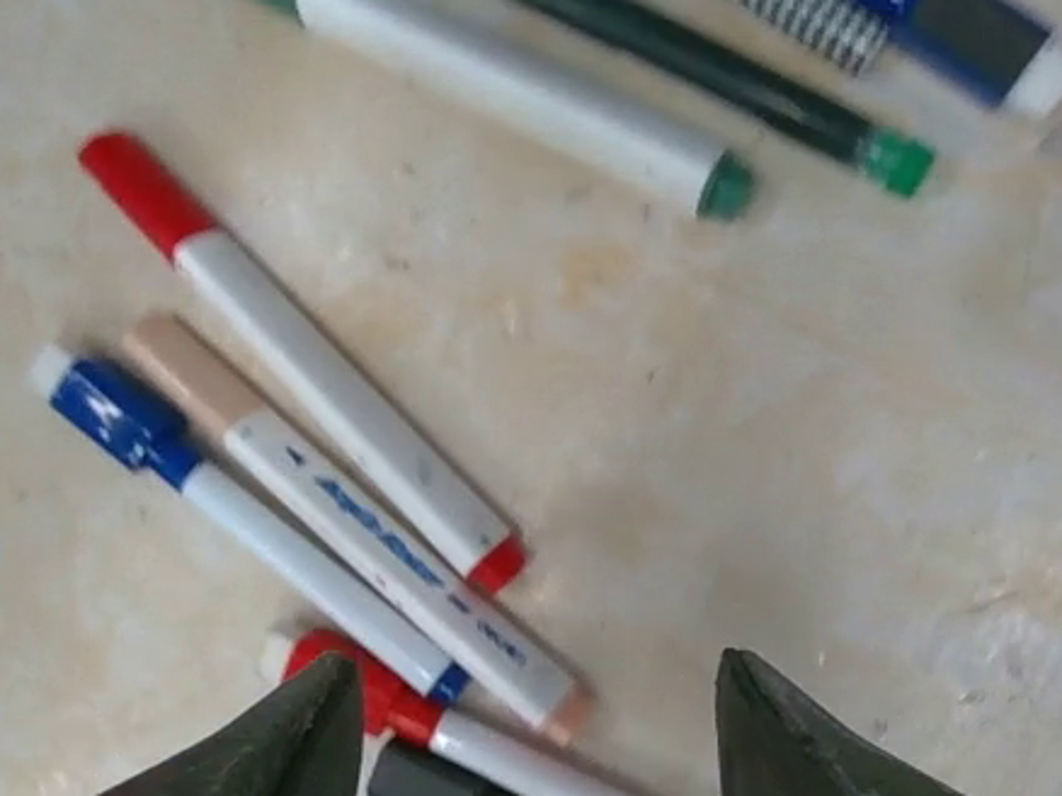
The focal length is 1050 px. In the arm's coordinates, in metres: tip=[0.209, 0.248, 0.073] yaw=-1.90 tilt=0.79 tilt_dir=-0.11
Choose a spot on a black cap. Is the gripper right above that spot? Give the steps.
Black cap: pixel (420, 785)
Going straight down, the gripper lands at: (612, 601)
Offset right in the image ≈ -0.038 m
Offset up in the image ≈ -0.038 m
Image right, in the arm's axes = (cos(yaw), sin(yaw)) = (cos(-1.90), sin(-1.90)) = (-0.323, -0.946)
Image up, in the arm's axes = (-sin(yaw), cos(yaw)) = (0.946, -0.323)
Move = offset right × image right + offset up × image up = -0.038 × (-0.323, -0.946) + (-0.038) × (0.946, -0.323) = (-0.024, 0.048) m
New position = tip + move = (0.209, 0.248) + (-0.024, 0.048) = (0.185, 0.296) m
Distance to move = √((-0.024)² + 0.048²) = 0.054 m
Lined up (within 0.02 m)? 0.054 ≥ 0.02, so no
